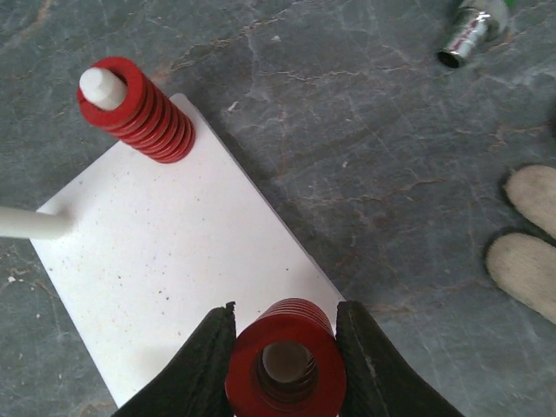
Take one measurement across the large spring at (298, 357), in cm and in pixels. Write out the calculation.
True size ≈ 2.6 cm
Edges: (230, 357), (341, 357)
Size in pixels = 341 - 230 = 111 px
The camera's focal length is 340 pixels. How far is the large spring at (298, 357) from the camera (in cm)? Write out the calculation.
Depth = focal length · true size / size in pixels = 340 · 2.6 / 111 = 8.0 cm
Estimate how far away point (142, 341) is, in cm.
16.8
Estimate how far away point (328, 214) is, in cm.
17.4
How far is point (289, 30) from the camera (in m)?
0.193
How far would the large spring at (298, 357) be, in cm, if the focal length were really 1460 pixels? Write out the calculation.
Depth = focal length · true size / size in pixels = 1460 · 2.6 / 111 = 34.2 cm
